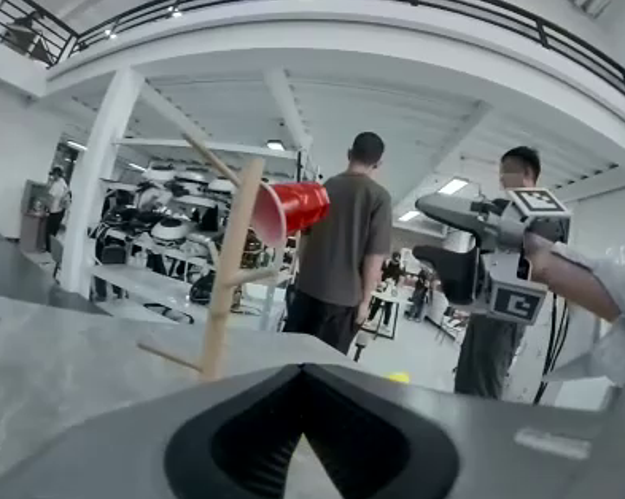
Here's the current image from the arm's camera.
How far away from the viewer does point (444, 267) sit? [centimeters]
30.0 centimeters
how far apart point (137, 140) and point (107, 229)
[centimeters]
85.3 centimeters
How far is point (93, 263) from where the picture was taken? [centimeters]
189.6 centimeters
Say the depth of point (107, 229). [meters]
1.702 meters
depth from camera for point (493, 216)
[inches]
9.6 inches
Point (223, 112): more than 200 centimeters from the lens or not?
Yep
